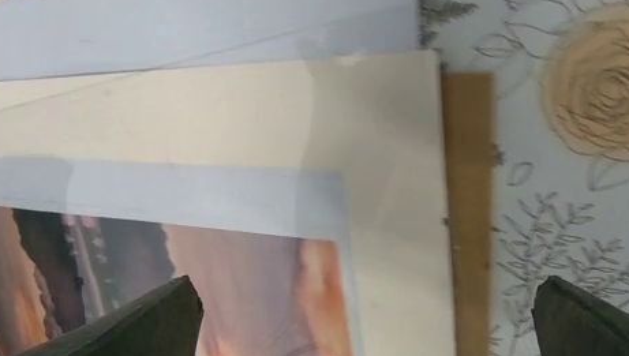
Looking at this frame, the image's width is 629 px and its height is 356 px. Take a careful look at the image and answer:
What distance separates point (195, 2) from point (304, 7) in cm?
4.8

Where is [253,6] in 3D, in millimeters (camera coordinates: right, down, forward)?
(-20, -59, 209)

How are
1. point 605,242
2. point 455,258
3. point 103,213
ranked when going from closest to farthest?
point 605,242 → point 455,258 → point 103,213

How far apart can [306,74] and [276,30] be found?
18mm

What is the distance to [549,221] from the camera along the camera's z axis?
0.560ft

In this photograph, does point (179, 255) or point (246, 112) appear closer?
point (246, 112)

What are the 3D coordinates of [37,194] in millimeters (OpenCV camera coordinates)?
(-144, 9, 321)

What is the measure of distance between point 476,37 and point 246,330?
159mm

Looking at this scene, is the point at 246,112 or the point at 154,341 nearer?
the point at 154,341

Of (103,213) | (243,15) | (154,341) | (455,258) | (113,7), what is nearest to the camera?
(154,341)

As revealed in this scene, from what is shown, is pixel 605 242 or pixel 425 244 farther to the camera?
pixel 425 244

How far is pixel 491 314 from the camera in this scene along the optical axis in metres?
0.190

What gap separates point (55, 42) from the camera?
0.277 metres

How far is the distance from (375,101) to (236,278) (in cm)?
10.5

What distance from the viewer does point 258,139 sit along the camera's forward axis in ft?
0.737

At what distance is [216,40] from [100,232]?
0.419 ft

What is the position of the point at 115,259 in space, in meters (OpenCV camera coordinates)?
(-0.097, 0.041, 0.298)

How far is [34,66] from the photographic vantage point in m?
0.290

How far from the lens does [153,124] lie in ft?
0.838

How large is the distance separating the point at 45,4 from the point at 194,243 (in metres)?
0.124

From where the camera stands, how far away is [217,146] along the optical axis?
237 mm

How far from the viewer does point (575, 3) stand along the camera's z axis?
0.152m

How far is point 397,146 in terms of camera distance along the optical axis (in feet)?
0.630
